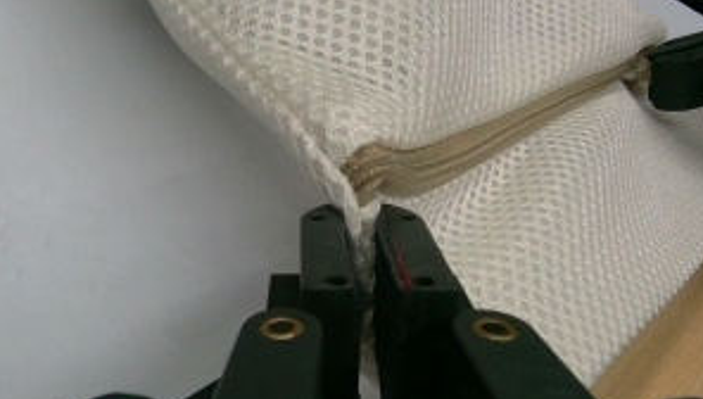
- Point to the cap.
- not in this picture
